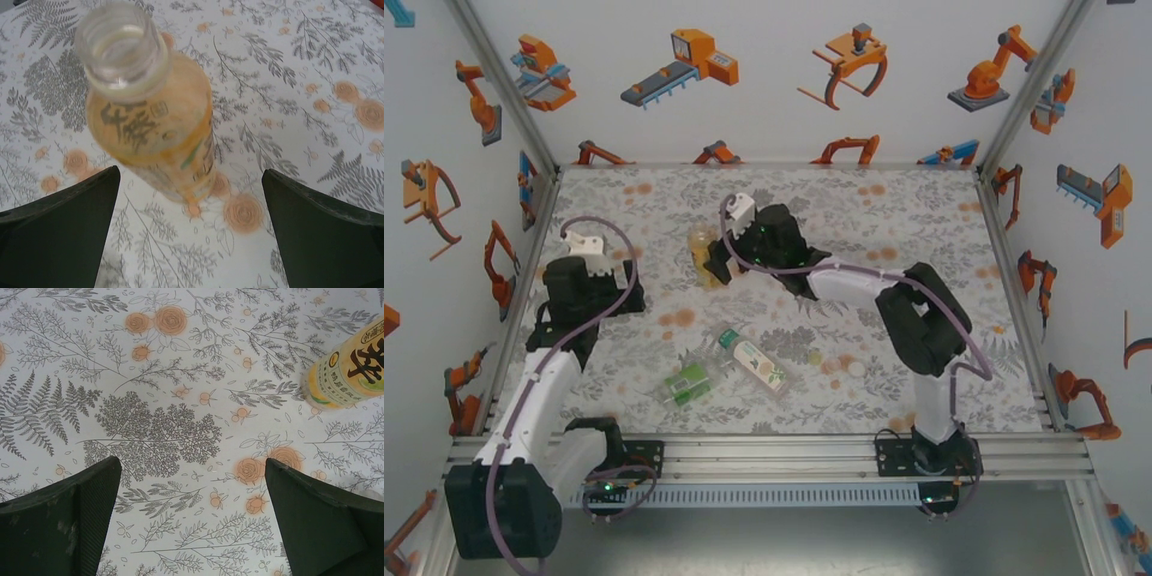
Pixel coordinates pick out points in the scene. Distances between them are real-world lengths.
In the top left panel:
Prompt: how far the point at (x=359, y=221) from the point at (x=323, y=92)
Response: About 0.270 m.

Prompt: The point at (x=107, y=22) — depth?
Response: About 0.080 m.

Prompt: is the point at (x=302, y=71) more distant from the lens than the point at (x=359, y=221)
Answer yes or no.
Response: Yes.

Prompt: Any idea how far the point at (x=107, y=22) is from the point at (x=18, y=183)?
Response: About 0.289 m.

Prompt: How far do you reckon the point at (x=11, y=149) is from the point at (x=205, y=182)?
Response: About 0.269 m.

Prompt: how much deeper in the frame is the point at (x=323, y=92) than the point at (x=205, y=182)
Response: About 0.100 m.

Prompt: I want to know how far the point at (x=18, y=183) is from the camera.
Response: About 0.285 m.

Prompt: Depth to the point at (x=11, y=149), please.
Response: About 0.303 m.

